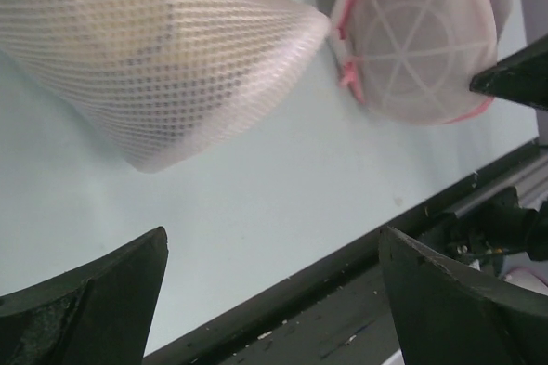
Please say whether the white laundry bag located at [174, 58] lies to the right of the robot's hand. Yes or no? no
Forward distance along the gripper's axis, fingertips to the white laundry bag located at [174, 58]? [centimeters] That'd be 6.5 cm.
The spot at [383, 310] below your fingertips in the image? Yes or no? Yes.
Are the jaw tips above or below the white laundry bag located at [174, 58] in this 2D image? In the 2D image, the jaw tips are below the white laundry bag located at [174, 58].
